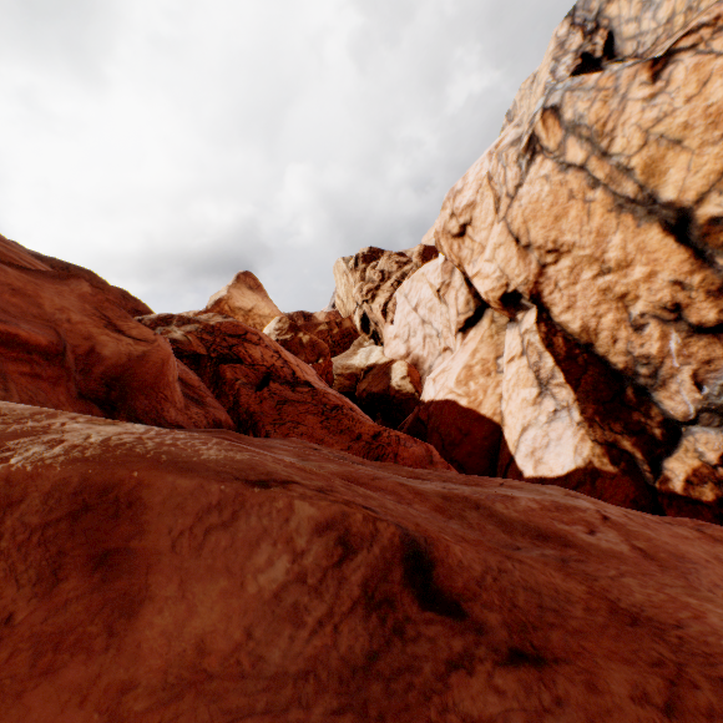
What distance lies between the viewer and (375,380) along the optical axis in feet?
144

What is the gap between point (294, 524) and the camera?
2.06 metres

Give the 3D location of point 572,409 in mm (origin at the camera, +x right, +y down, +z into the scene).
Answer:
(8372, 1939, 16140)

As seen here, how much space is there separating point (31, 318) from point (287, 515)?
330 inches

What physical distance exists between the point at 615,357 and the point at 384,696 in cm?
1804

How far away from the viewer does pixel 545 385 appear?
55.9 feet

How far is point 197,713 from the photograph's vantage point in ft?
5.11

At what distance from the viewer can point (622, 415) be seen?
1597cm

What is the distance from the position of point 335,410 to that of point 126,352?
33.8 ft

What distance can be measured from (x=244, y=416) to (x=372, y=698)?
14.6 meters

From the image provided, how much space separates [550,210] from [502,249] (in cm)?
270

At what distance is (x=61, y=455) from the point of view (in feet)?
6.06

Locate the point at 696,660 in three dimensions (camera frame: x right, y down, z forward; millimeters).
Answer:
(2161, 1937, 2606)

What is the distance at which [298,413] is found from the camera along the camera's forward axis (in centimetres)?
1712

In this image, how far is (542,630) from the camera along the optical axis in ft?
8.80

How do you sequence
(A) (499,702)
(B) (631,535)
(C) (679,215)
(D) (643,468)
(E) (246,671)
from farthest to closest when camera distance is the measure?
(D) (643,468), (C) (679,215), (B) (631,535), (A) (499,702), (E) (246,671)

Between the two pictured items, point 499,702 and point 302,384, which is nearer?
point 499,702

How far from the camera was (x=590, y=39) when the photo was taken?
15916 mm

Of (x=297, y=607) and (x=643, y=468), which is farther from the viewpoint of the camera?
(x=643, y=468)

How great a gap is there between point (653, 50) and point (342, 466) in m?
18.2

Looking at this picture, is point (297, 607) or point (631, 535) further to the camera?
point (631, 535)

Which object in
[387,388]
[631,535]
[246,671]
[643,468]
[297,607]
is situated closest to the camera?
[246,671]

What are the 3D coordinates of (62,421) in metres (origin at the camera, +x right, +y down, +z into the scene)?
(-1.74, 0.35, 2.25)
